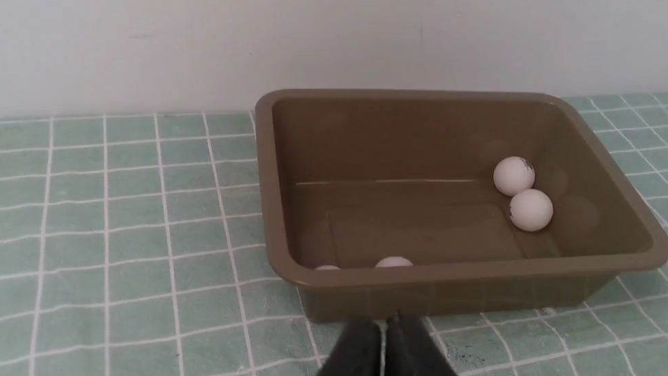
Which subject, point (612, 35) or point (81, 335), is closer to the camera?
point (81, 335)

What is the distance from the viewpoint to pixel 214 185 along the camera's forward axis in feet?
1.90

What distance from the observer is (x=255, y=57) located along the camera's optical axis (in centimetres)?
63.9

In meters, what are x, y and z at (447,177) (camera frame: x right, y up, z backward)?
(0.114, 0.010, -0.618)

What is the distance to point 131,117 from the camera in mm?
640

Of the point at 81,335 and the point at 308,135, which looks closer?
the point at 81,335

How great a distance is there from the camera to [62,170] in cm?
57.2

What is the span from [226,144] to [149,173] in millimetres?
82

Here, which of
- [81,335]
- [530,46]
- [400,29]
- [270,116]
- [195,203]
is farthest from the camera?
[530,46]

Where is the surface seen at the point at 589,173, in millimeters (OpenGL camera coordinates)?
(223, 13, -529)

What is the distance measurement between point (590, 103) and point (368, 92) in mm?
365

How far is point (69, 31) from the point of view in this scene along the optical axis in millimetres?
579

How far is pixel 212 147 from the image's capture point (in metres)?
0.62

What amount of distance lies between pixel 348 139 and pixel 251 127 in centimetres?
12.4

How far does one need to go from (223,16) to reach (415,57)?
214 millimetres

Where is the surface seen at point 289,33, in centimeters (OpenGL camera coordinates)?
(-4.4, 15.5, -63.1)

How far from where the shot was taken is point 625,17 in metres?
0.72

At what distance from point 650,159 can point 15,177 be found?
65.2cm

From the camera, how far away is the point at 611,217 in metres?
0.49

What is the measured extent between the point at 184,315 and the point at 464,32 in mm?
426

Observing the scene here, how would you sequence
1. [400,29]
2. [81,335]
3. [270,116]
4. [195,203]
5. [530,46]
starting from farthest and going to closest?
1. [530,46]
2. [400,29]
3. [195,203]
4. [270,116]
5. [81,335]

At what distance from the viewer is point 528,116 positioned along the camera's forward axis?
592 mm

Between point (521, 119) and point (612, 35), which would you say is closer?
point (521, 119)
